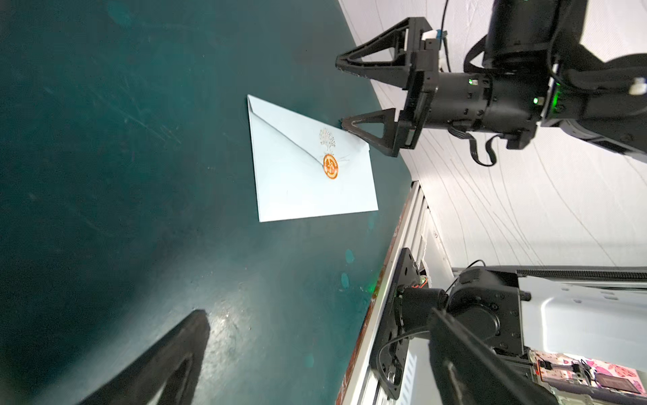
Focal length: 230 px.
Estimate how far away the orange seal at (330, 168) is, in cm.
28.8
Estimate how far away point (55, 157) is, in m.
0.108
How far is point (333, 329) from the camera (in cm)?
23.2
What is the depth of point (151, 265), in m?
0.129
